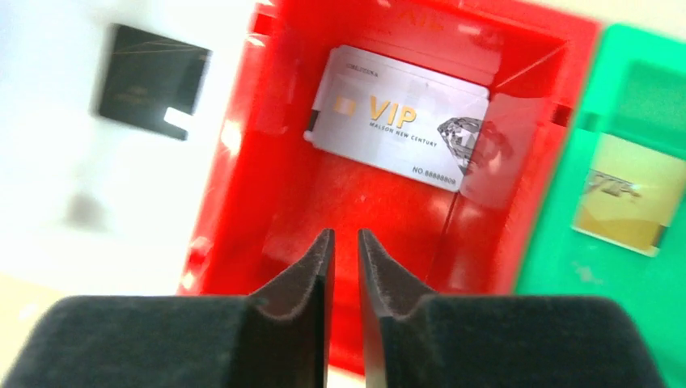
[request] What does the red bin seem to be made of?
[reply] It seems to be made of shiny plastic.
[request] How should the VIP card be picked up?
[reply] Grip it gently by its opposite edges so it doesn't bend.
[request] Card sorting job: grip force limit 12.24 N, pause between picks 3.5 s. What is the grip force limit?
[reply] 12.24 N
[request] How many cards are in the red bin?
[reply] There is one card in the red bin.
[request] I'd like to know the width of the black credit card at (x=149, y=81).
[reply] 5.8 centimeters
